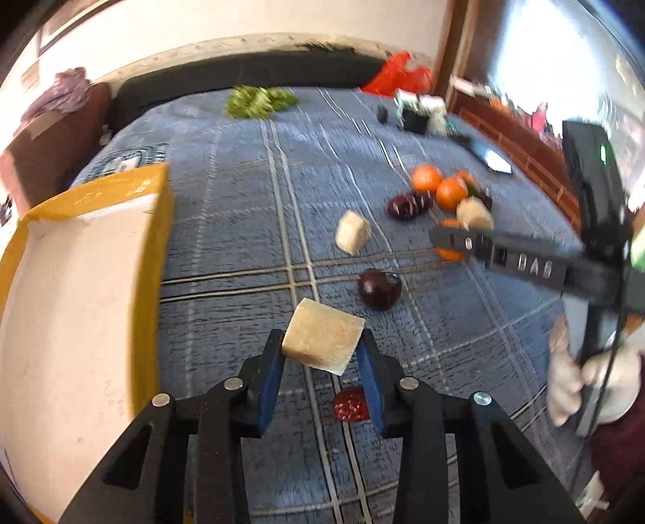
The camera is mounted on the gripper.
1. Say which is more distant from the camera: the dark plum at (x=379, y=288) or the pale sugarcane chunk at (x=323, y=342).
dark plum
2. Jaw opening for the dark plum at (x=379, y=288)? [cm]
2.9
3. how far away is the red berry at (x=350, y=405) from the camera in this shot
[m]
0.112
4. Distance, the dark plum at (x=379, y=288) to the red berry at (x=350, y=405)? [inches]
2.8
